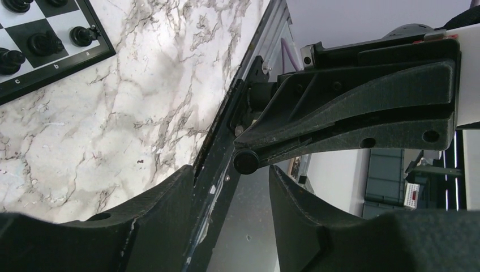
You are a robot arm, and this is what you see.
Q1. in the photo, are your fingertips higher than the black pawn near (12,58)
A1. No.

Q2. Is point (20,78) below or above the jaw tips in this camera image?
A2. Above.

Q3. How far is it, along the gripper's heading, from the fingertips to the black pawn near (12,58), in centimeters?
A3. Approx. 8.6 cm.

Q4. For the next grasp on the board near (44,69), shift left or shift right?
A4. Left.

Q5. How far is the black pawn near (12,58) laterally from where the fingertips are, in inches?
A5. 6.6 in to the left.

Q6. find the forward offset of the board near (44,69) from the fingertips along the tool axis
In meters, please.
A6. Approx. 0.098 m.

